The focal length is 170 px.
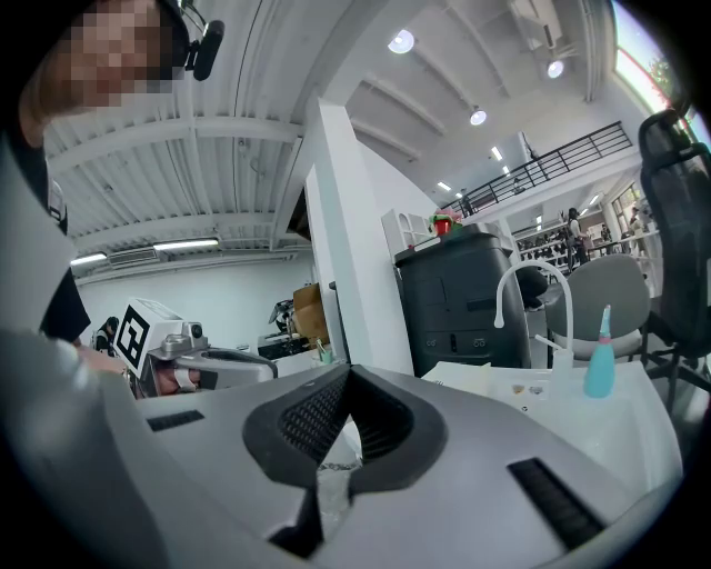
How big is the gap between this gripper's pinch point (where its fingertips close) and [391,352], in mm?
736

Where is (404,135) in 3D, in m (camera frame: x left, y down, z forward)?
(-1.476, -4.239, 3.812)

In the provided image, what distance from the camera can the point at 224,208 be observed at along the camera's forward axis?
7.583 ft

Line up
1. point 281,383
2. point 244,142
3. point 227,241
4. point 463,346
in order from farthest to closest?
1. point 227,241
2. point 244,142
3. point 463,346
4. point 281,383

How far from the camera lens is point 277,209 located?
2459 mm

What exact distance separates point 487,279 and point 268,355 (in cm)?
180.9

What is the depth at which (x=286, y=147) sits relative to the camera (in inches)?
62.10

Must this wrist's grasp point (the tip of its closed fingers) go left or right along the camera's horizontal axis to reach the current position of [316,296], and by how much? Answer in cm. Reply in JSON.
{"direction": "left", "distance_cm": 40.7}

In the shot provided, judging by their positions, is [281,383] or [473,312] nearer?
[281,383]

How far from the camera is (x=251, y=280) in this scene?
12.240ft

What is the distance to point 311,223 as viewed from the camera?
6.151 ft

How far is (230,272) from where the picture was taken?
11.593 ft

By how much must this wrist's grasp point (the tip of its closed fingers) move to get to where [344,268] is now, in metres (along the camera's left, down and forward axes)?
(0.036, -0.117, 0.701)

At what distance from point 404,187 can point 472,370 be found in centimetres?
326.1

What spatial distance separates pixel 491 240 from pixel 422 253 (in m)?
0.31

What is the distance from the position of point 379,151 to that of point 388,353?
17.667ft

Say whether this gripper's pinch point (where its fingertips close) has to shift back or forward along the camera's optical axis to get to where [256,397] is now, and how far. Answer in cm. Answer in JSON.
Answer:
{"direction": "back", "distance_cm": 5.2}

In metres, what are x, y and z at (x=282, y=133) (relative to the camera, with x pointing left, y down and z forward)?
(0.706, -1.468, 1.266)

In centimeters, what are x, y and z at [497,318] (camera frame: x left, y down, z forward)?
(-43.4, 11.2, 41.1)

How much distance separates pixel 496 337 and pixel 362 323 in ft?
1.88

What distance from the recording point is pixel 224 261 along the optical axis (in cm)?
341.7

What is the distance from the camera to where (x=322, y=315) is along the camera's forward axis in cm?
183.3

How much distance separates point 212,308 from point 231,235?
175.4cm

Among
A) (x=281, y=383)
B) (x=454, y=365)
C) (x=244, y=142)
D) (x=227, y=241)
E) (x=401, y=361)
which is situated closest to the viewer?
(x=281, y=383)

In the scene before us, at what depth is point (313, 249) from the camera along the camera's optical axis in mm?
1848

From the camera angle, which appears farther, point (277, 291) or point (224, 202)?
point (277, 291)
